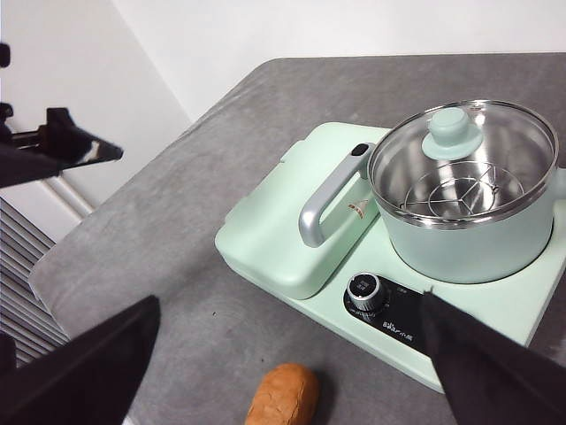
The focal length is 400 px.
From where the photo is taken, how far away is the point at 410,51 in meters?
0.831

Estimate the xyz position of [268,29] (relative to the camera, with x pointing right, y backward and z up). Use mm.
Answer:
(-57, -1052, 477)

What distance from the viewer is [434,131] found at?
33.8 cm

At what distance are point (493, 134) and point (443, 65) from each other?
0.438 meters

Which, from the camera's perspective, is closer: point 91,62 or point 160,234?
point 160,234

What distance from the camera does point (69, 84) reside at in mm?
1392

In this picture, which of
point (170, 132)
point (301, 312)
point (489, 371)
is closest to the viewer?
point (489, 371)

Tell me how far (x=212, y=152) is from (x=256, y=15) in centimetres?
43.1

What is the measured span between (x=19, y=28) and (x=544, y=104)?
4.750 ft

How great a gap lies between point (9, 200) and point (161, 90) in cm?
68.0

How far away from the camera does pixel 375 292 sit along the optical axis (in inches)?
14.89

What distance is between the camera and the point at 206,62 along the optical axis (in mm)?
1350

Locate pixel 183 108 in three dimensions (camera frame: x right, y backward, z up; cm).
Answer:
(-45.5, -170.8, 43.9)

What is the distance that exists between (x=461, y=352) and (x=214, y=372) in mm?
434

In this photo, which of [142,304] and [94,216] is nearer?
[142,304]

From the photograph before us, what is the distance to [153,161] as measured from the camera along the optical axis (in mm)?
943

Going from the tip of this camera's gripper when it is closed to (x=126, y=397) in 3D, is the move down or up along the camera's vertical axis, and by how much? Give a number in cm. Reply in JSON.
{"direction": "down", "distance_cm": 1.8}

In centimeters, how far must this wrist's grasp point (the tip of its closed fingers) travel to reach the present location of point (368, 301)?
27.1

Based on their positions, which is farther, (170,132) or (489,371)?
(170,132)

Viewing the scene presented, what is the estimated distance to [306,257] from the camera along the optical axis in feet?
1.401

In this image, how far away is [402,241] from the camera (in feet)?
1.239

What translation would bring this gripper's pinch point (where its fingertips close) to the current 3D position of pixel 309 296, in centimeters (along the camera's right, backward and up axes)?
(2.0, -30.2, -6.1)

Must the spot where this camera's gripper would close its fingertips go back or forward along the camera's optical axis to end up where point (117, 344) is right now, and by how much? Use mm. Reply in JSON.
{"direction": "back", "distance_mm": 26}

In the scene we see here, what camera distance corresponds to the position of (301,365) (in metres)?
0.404

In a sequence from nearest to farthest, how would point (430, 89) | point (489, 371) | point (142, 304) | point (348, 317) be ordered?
point (489, 371), point (142, 304), point (348, 317), point (430, 89)

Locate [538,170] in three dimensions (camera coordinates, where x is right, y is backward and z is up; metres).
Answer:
(0.208, -0.336, 0.034)

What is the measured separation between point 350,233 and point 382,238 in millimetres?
37
